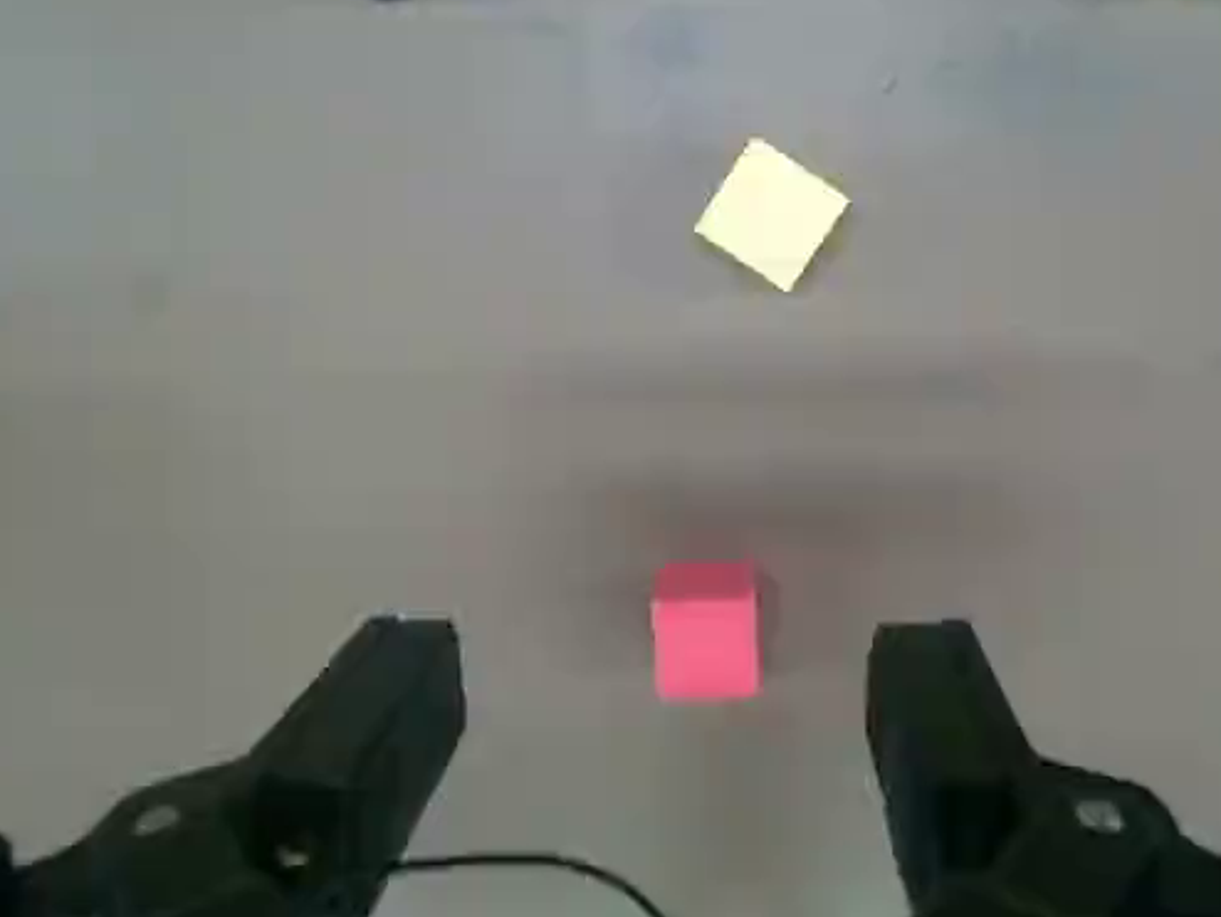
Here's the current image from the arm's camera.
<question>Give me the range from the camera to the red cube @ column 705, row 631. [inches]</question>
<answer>About 21.8in.</answer>
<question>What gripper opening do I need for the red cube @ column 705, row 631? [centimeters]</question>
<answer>About 6.3cm.</answer>
